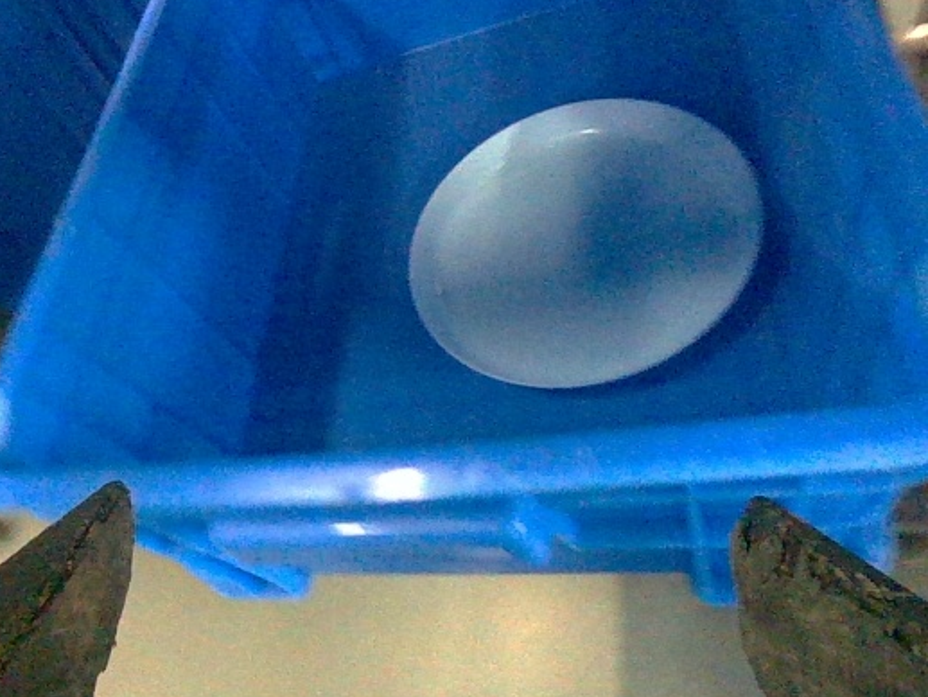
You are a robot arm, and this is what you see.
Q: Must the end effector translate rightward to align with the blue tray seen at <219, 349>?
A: Nope.
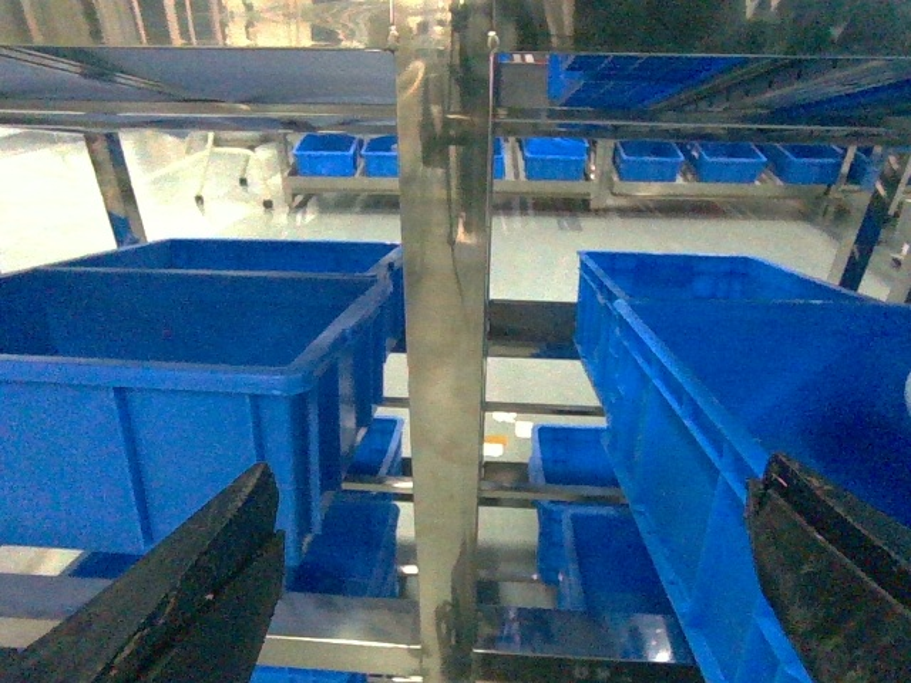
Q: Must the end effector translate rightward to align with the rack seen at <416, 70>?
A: Nope.
